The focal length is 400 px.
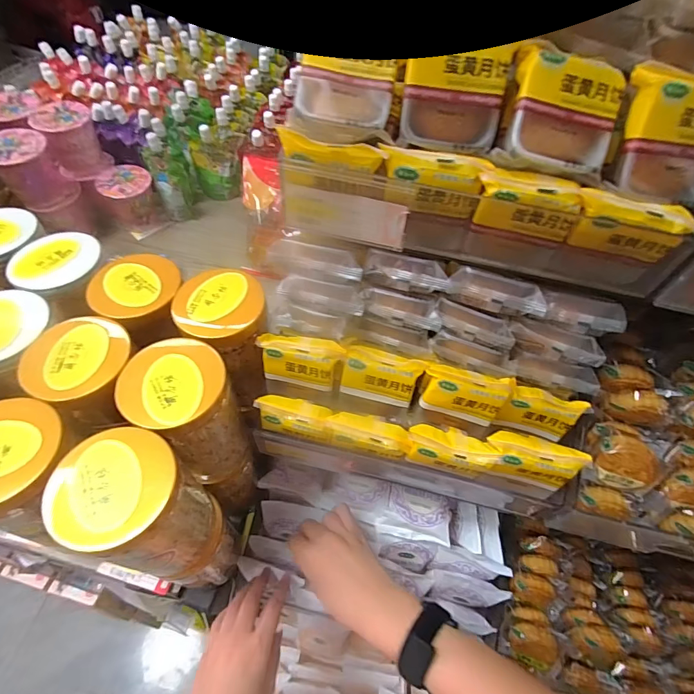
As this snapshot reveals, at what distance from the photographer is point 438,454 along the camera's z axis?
34.1cm

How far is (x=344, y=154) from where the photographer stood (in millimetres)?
279

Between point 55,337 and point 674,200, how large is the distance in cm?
47.5

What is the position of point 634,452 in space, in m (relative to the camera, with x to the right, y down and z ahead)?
(0.259, 0.095, 0.362)

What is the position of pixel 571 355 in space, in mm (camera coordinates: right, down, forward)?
(192, 7, 344)

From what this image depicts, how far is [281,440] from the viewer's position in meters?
0.41

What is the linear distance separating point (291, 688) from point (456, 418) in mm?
510

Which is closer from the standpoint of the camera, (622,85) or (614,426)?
(622,85)

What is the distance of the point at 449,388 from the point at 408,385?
36 mm

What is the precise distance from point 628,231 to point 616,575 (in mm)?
487

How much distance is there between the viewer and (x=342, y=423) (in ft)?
1.17

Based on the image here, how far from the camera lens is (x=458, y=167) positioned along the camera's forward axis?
0.28 m

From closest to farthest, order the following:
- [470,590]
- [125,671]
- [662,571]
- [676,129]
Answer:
[676,129]
[470,590]
[662,571]
[125,671]

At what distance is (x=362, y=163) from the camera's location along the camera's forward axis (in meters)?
0.28

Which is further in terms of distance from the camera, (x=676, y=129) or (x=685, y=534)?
(x=685, y=534)

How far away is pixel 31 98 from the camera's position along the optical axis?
71.7cm

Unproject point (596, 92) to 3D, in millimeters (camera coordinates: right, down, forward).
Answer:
(160, -164, 259)

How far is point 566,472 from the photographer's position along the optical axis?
0.33 meters

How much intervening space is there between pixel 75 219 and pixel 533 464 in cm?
82.1

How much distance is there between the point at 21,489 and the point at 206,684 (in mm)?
247

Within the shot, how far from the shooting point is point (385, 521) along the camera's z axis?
0.47 m

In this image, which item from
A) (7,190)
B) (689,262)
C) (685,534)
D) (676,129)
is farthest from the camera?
(7,190)

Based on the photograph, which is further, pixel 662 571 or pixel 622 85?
pixel 662 571
